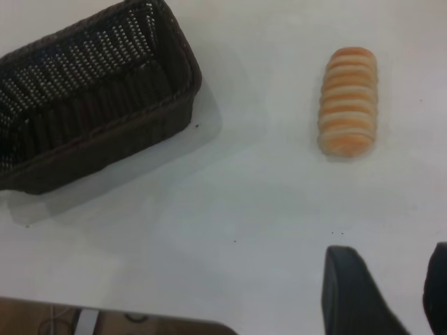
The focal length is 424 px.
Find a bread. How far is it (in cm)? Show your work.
Position in the image: (348, 101)
Edge pixels: (320, 99), (377, 104)
Span in the image = √((377 − 320)² + (104 − 99)²) = 57 px
Physical span ≈ 6.3 cm
Depth = focal length × physical span ÷ span in the image = 424 × 6.3 ÷ 57 = 46.9 cm
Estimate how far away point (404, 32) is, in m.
0.55
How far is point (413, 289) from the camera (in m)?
0.40
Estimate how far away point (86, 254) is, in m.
0.50
